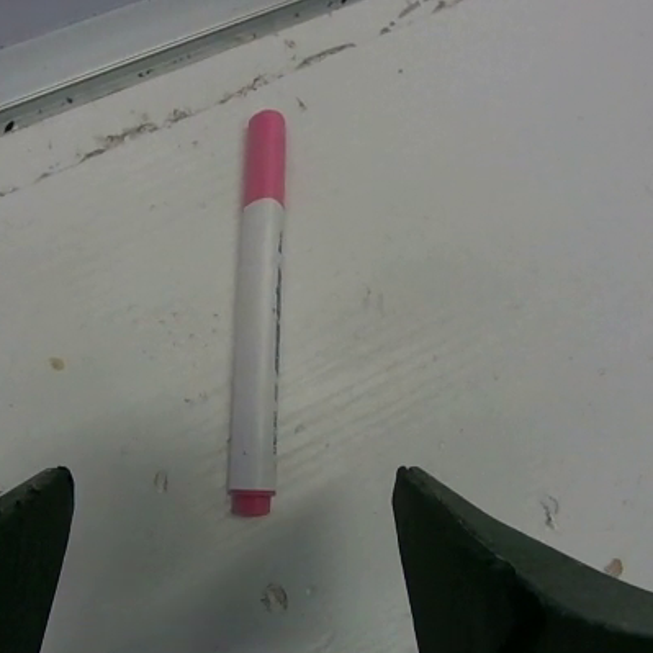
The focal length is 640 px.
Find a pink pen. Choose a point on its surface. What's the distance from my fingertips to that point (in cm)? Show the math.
Where the fingertips would meet: pixel (241, 473), depth ≈ 14.8 cm
Pink pen: pixel (256, 346), depth ≈ 18.8 cm
Forward = object depth − fingertip depth = 18.8 − 14.8 = 4.0 cm
Right of the fingertips ≈ 0.2 cm
Down from the fingertips ≈ -3.1 cm
Distance = √(forward² + right² + down²) = √(4.0² + 0.2² + (-3.1)²) = 5.1 cm
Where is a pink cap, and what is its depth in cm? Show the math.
Pixel: (267, 151)
Opposite edges: (244, 158), (285, 158)
Span in pixels = 285 − 244 = 41 px
Real span ≈ 1.3 cm
Distance from the camera = focal length × real span ÷ span in pixels = 640 × 1.3 ÷ 41 = 20.3 cm
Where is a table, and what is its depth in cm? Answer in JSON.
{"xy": [594, 300], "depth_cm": 21.4}
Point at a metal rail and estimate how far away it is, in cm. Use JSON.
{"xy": [71, 61], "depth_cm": 20.8}
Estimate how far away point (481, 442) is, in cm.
19.9
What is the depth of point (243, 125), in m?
0.20
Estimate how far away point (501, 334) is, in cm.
20.6
